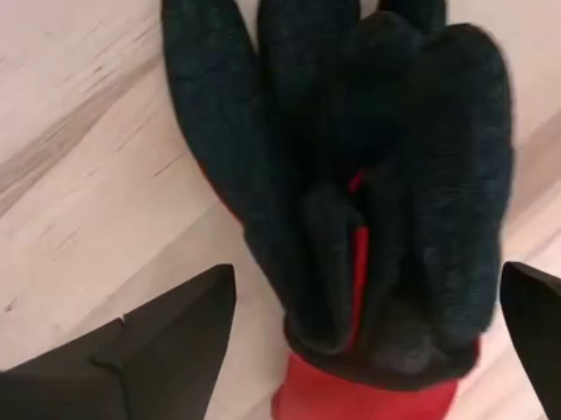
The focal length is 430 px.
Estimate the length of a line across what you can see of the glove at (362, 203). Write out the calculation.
Actual size ≈ 8.2 cm
Opposite edges: (226, 205), (505, 202)
Apparent size = √((505 − 226)² + (205 − 202)²) = 279 px
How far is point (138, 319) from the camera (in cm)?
7.1
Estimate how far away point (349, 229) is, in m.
0.115
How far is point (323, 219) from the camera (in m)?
0.115
